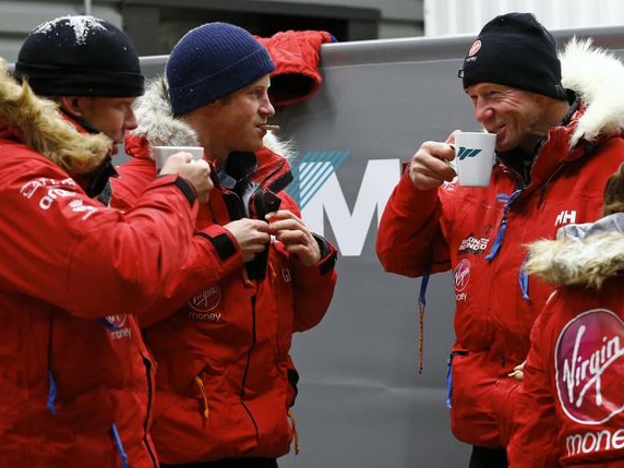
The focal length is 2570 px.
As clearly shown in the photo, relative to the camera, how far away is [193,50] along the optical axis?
7.80 m

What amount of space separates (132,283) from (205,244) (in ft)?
5.21

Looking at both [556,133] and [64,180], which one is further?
[556,133]

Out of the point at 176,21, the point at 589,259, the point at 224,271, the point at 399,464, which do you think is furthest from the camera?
the point at 176,21

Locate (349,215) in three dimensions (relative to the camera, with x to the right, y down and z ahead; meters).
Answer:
(0.14, -0.07, 9.51)

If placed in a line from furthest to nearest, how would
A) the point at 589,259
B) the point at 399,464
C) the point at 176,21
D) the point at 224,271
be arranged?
the point at 176,21 > the point at 399,464 > the point at 224,271 > the point at 589,259

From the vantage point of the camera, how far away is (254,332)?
24.8 feet

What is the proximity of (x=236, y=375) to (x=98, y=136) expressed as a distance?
164 cm

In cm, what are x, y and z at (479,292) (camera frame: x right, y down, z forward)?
(50, 18, 770)

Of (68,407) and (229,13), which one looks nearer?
(68,407)

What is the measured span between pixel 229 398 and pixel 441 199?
120cm

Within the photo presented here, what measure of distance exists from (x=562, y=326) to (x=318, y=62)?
366cm

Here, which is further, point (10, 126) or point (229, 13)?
point (229, 13)

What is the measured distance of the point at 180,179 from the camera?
619 cm

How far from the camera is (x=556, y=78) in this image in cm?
786

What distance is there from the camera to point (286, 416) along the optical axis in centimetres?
786

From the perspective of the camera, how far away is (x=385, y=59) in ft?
30.8

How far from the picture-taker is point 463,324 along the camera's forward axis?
784 cm

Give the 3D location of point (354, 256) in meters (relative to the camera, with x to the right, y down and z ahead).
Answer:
(0.16, 0.08, 9.50)

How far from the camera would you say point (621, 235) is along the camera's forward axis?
5.83 m

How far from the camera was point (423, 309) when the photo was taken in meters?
8.79

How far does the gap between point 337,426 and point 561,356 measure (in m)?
3.58

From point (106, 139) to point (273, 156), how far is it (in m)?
2.05
